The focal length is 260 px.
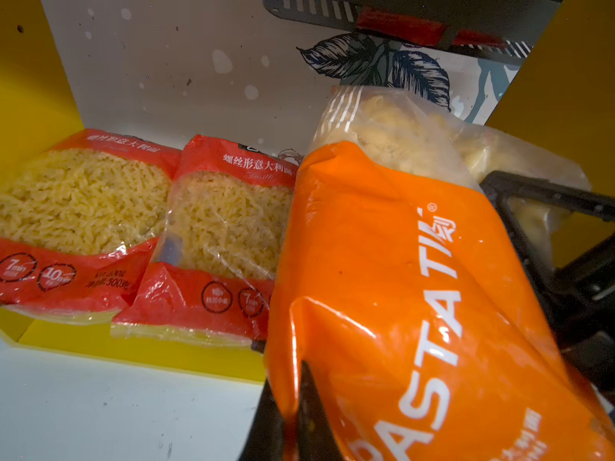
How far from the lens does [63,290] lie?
16.8 centimetres

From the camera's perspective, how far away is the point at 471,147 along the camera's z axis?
0.565ft

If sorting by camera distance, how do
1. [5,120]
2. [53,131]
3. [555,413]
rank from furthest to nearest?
[53,131], [5,120], [555,413]

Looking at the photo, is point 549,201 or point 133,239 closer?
point 549,201

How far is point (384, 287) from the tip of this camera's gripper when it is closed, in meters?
0.05

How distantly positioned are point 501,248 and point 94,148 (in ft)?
1.11

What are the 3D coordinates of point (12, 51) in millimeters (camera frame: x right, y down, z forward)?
(-276, -156, 217)

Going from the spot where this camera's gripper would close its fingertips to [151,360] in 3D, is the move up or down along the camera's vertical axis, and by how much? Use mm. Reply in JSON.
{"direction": "down", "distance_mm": 95}

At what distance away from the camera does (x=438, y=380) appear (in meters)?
0.09

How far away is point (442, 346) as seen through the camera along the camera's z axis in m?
0.10

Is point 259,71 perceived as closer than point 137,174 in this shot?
No

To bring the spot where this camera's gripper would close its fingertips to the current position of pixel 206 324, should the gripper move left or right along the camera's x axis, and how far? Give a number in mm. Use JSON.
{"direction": "left", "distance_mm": 62}

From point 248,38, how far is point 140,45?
0.16m

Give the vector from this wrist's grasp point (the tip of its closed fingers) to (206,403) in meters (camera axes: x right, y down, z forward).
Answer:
(-0.107, 0.135, 0.194)

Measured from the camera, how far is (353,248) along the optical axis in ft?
0.36

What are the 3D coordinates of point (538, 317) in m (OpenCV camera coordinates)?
(0.103, 0.036, 0.126)

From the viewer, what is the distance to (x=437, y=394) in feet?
0.29

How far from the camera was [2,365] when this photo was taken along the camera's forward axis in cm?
26.2

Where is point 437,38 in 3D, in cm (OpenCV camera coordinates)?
(14.0, -19.5, 29.0)

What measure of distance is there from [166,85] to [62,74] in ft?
0.48

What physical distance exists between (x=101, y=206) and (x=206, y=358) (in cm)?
20.2

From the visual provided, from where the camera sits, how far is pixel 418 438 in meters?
0.08

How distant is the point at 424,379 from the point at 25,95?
39.3cm

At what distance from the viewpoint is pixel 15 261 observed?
6.62 inches

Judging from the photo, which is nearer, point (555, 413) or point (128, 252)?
point (555, 413)

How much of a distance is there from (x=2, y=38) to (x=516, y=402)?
1.388 feet

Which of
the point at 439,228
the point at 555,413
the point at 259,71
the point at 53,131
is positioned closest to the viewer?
the point at 555,413
